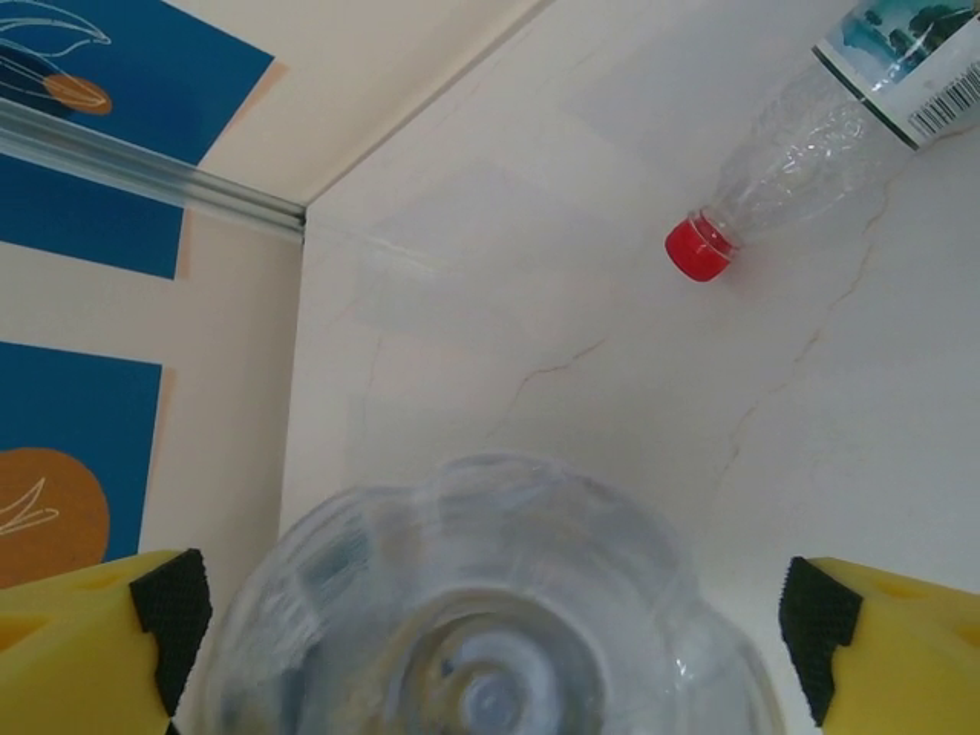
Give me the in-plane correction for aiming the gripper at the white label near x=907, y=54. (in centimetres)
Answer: 14.4 centimetres right / 7.6 centimetres up
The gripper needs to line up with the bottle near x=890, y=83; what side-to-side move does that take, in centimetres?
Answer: 14.1 centimetres right
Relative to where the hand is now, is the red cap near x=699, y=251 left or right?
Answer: right
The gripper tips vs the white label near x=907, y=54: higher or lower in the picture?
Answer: lower
